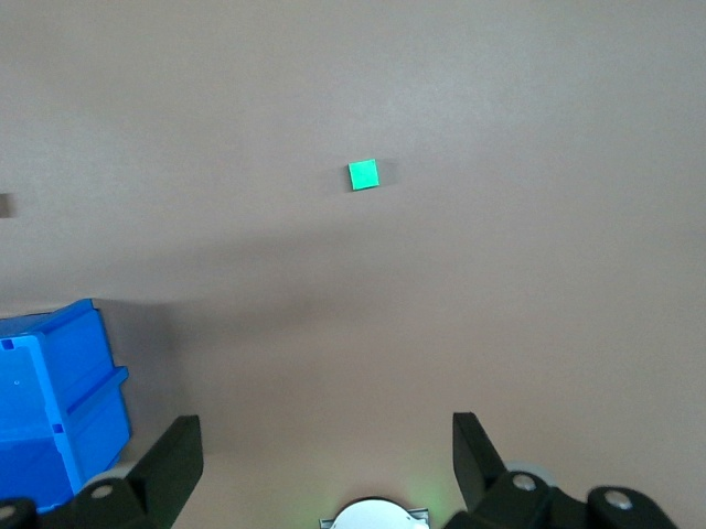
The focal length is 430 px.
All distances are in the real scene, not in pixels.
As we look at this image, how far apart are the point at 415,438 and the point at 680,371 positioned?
1.398ft

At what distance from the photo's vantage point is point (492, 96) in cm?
56.7

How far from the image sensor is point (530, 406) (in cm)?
67.8

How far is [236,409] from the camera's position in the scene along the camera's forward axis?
2.255 ft

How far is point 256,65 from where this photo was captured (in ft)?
1.844

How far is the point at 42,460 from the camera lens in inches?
25.85

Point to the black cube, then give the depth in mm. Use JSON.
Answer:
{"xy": [3, 205], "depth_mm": 613}

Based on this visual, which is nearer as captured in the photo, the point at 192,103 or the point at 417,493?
the point at 192,103

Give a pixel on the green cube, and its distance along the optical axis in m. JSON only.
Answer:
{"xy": [364, 173], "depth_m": 0.571}

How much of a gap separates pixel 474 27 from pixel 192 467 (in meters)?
0.590

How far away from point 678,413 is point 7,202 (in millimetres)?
1075

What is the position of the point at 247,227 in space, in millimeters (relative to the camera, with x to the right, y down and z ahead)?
(-156, -56, 615)

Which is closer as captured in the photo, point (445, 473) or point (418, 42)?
point (418, 42)

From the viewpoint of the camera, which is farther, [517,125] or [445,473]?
[445,473]

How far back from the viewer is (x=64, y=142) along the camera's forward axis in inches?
23.21

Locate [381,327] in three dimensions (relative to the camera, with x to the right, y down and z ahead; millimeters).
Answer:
(38, 94, 649)

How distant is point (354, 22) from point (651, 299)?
1.901 feet

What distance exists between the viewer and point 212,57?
560mm

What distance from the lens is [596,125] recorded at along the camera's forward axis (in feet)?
1.880
